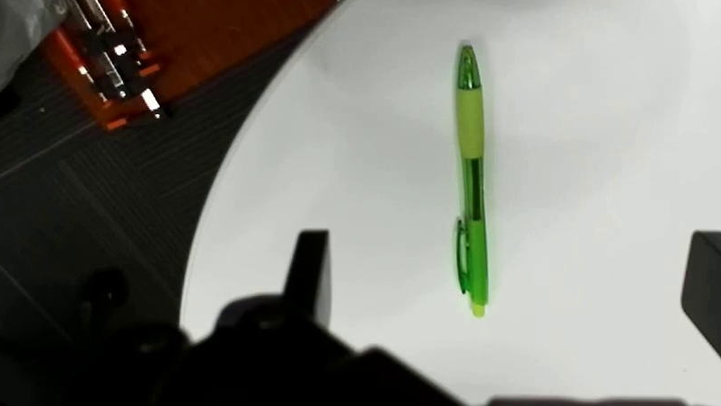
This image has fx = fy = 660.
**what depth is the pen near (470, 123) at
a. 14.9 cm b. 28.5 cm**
b

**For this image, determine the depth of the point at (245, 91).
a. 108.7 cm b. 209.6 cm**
a

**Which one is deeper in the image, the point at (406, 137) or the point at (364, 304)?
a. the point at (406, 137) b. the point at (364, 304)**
b

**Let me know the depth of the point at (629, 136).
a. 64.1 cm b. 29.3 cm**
b

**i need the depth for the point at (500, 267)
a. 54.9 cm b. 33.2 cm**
b

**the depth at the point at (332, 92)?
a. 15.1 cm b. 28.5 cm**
b

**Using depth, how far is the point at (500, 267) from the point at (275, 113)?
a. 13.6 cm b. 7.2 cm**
a

